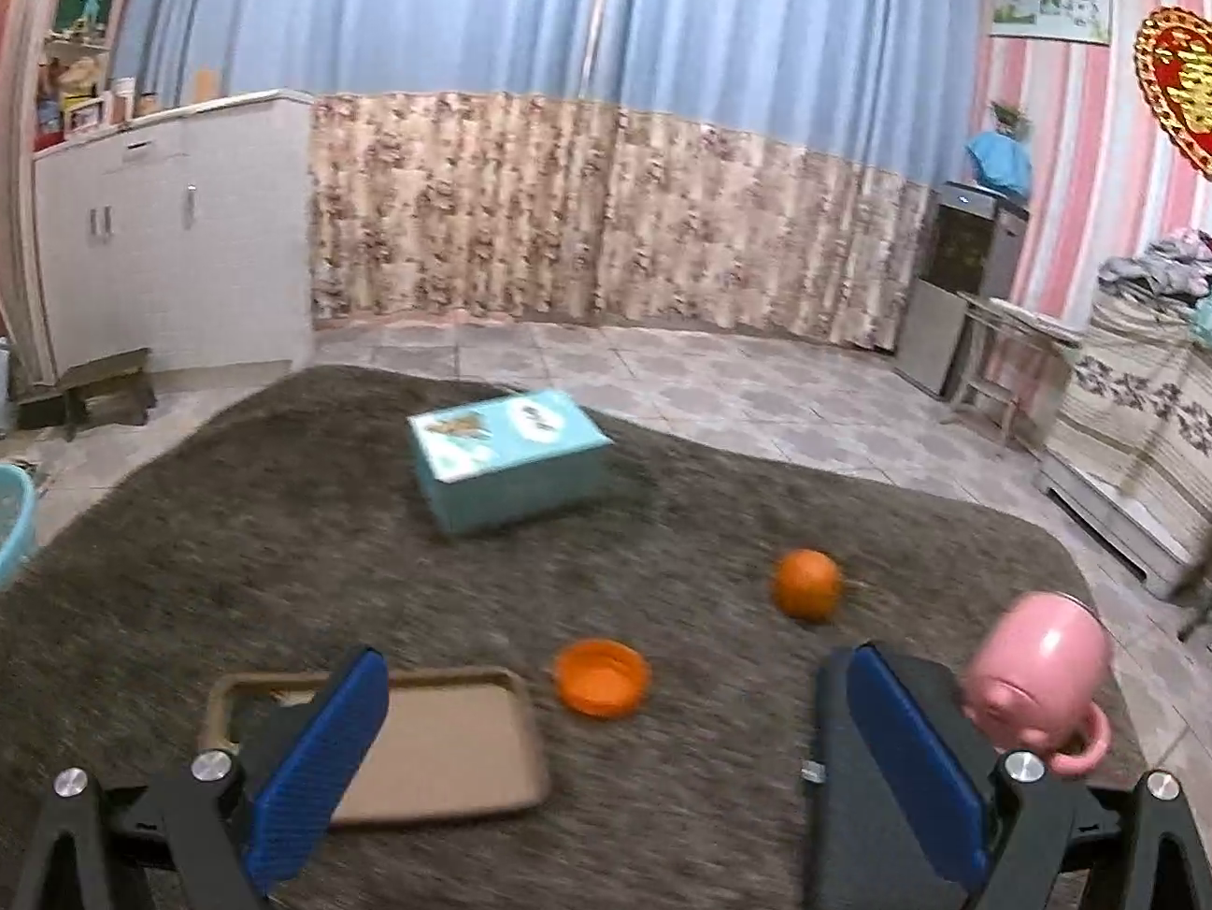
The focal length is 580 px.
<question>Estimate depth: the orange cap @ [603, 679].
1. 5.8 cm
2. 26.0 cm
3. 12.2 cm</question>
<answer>2. 26.0 cm</answer>
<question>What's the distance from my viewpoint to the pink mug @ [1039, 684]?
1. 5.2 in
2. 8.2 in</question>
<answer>2. 8.2 in</answer>
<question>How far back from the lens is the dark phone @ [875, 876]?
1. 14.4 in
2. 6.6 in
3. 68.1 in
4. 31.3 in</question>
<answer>2. 6.6 in</answer>
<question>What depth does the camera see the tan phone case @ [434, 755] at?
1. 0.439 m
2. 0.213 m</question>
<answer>2. 0.213 m</answer>
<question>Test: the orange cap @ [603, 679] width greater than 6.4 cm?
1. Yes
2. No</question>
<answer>2. No</answer>
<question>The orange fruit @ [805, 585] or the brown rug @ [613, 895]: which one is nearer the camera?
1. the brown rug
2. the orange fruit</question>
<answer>1. the brown rug</answer>
